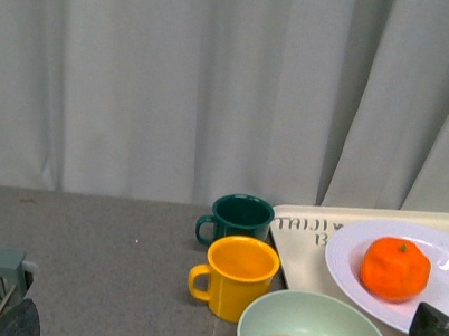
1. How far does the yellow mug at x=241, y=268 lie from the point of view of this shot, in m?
0.50 m.
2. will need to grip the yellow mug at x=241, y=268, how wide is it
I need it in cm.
9 cm.
